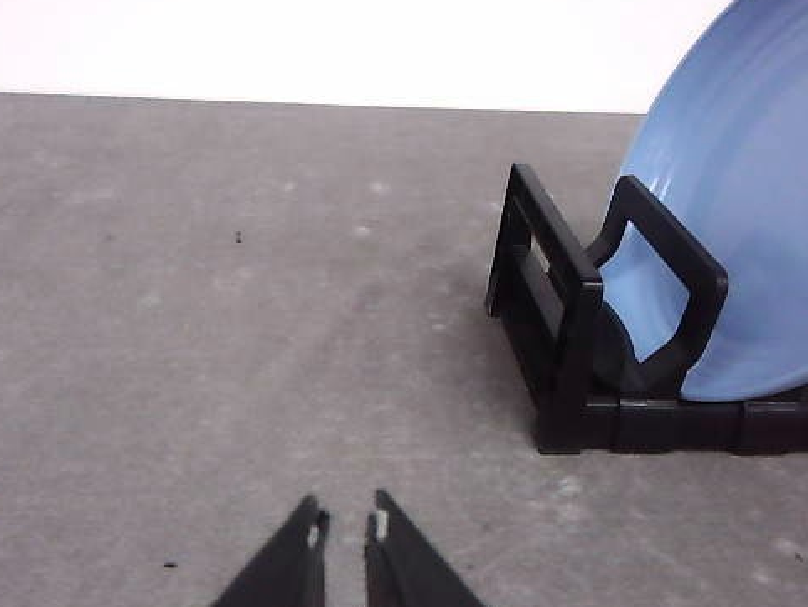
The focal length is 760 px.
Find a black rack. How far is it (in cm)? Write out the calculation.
Pixel: (599, 399)
Opposite edges: (673, 449), (675, 216)
Apparent size = sqrt((675 - 673)**2 + (449 - 216)**2) = 233 px
Actual size ~ 9.7 cm
Distance = focal length * actual size / apparent size = 760 * 9.7 / 233 = 31.6 cm
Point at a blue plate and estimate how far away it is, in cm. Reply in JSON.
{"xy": [748, 143], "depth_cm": 35.9}
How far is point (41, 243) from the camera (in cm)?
45.0
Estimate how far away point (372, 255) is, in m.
0.46
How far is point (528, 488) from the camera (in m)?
0.29
